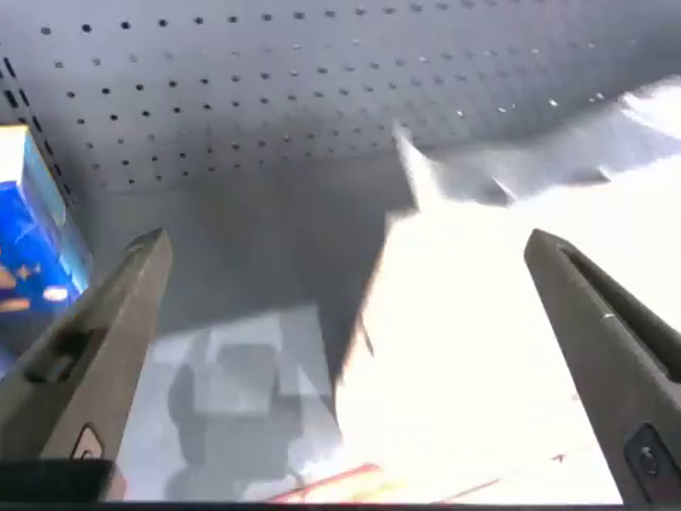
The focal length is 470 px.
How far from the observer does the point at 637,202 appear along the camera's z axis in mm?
219

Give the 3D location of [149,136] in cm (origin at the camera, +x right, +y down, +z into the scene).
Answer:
(-17.0, -10.4, 40.0)

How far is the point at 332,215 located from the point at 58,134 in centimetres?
24.7

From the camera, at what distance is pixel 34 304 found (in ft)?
1.101

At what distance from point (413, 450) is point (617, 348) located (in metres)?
0.250

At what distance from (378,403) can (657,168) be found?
18.6cm

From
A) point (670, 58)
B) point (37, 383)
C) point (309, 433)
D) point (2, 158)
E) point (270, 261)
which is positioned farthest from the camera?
point (670, 58)

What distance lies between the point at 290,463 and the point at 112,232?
0.835 ft

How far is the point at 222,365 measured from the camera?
0.349m

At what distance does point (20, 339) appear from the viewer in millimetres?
336

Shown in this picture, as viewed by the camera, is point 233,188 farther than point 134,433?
Yes

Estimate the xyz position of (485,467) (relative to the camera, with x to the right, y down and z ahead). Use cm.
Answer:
(10.7, 15.8, 34.7)

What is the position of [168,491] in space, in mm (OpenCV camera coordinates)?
(-113, 154, 291)

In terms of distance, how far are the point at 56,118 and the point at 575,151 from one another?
36.5cm

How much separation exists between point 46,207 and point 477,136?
448 mm

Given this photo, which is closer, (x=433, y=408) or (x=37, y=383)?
(x=37, y=383)

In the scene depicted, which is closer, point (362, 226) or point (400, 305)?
point (400, 305)

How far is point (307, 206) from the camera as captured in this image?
45.6 cm

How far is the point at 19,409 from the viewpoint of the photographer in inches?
2.70

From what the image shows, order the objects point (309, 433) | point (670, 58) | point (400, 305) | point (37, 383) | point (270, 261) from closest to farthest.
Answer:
point (37, 383), point (400, 305), point (309, 433), point (270, 261), point (670, 58)

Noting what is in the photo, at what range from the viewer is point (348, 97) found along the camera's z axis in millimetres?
441

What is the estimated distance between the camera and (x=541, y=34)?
0.464 metres

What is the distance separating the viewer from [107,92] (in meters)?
0.356
